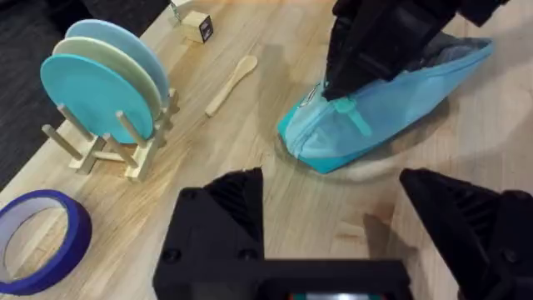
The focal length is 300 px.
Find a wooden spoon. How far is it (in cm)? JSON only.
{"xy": [244, 67], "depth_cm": 40.9}
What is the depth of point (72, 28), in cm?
29.7
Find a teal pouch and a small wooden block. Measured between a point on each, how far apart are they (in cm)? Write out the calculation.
Teal pouch: pixel (375, 108), depth ≈ 27.6 cm
Small wooden block: pixel (198, 25), depth ≈ 42.4 cm
Offset across the image ≈ 23.7 cm
Depth offset = 42.4 - 27.6 = 14.8 cm
Distance = √(offset across the image² + depth offset²) = √(23.7² + 14.8²) = 27.9 cm
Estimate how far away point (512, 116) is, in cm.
34.1
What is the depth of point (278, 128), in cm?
33.8
